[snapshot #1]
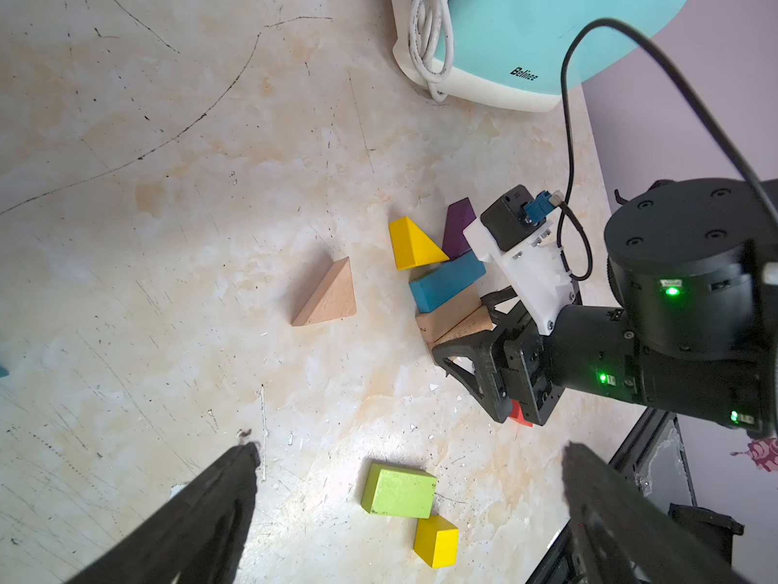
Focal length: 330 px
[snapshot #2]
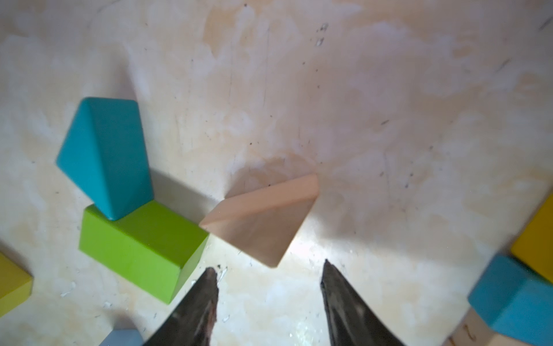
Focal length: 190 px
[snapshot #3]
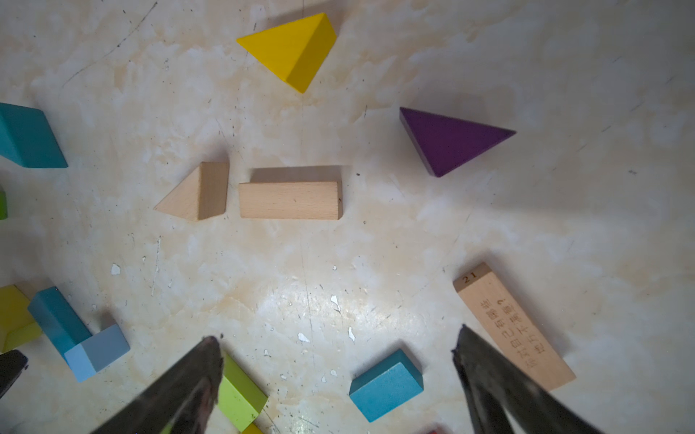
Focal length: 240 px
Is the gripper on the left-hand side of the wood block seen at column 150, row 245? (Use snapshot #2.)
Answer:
no
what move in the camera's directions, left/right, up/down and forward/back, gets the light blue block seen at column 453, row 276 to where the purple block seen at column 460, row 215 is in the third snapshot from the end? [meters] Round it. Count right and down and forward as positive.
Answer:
[0.01, -0.06, 0.01]
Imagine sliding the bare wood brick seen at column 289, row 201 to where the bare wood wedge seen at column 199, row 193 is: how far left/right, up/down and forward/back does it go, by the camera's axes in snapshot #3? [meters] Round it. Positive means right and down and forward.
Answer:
[-0.06, -0.01, 0.00]
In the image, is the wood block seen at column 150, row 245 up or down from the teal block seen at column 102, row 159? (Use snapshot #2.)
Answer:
down
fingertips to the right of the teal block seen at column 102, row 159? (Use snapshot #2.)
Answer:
yes
